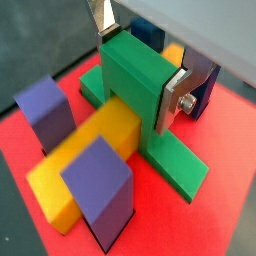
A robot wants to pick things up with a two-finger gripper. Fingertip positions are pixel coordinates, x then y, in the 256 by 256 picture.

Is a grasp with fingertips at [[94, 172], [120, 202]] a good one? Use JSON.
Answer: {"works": false, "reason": "too_narrow"}

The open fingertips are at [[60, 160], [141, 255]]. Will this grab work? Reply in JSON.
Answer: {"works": true}

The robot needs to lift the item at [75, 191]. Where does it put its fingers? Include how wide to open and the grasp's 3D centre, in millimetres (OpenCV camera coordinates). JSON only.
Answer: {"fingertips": [[63, 153], [150, 250]], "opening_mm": 78, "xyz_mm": [-16, 32, 102]}

